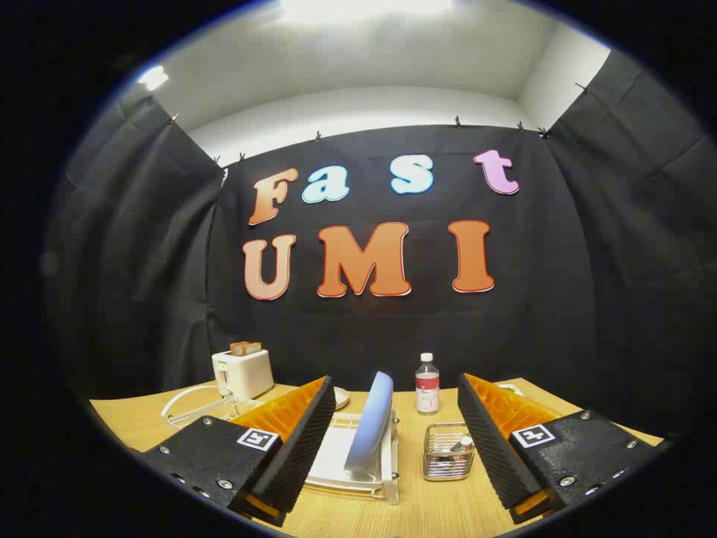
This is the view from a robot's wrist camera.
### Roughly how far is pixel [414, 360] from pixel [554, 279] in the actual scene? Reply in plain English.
About 63cm.

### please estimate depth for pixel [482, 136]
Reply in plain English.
93cm or so.

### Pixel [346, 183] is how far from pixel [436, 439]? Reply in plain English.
approx 107cm

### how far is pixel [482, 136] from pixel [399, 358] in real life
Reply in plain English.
Around 122cm.

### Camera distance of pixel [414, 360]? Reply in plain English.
The depth is 77cm.

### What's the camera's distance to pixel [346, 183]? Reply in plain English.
Pixel [346, 183] sits about 102cm away.

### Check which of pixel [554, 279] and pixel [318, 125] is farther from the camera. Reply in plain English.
It's pixel [318, 125].

